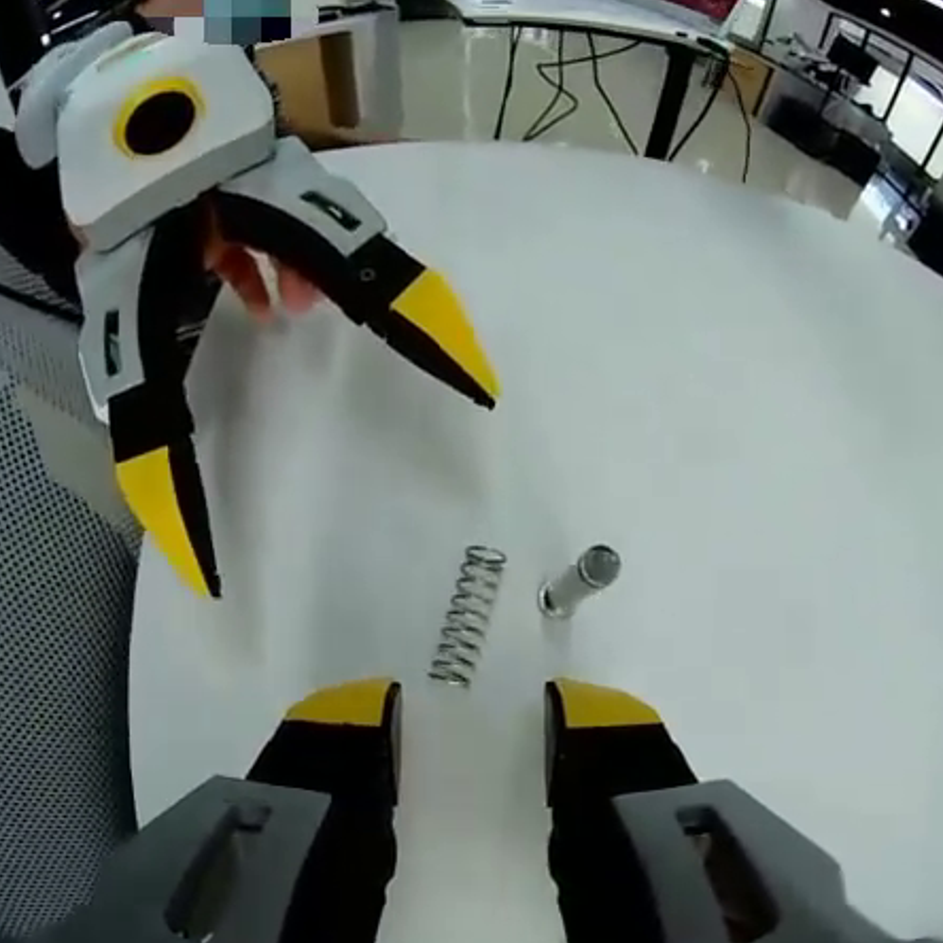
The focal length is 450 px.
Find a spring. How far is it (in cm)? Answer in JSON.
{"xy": [455, 657], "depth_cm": 15.8}
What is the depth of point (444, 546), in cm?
17.6
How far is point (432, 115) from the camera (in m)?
1.816
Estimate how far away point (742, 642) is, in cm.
15.7
